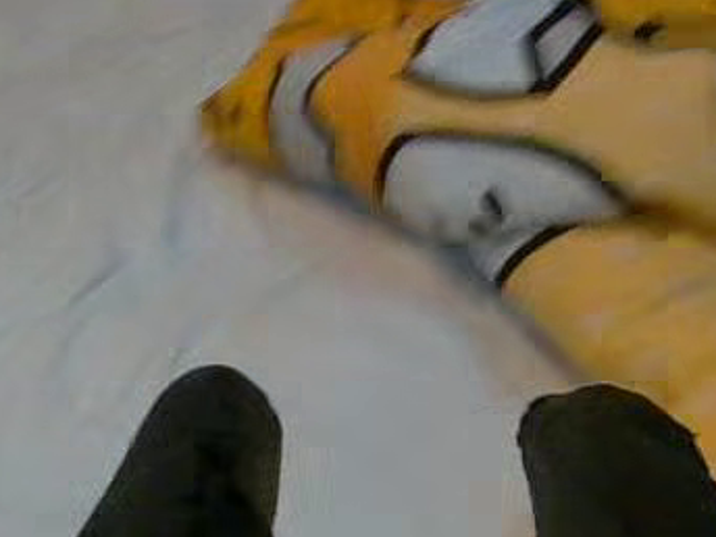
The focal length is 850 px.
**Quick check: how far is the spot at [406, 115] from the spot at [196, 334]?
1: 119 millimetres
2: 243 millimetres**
1: 119 millimetres

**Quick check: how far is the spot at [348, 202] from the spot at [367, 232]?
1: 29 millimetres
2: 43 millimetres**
1: 29 millimetres

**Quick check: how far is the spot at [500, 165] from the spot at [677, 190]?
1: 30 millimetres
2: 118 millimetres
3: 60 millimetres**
3: 60 millimetres

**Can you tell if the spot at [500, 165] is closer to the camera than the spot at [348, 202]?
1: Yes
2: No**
1: Yes

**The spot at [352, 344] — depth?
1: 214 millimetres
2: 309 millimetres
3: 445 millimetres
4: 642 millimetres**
2: 309 millimetres

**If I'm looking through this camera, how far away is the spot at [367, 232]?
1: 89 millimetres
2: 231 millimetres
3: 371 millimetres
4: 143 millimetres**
3: 371 millimetres

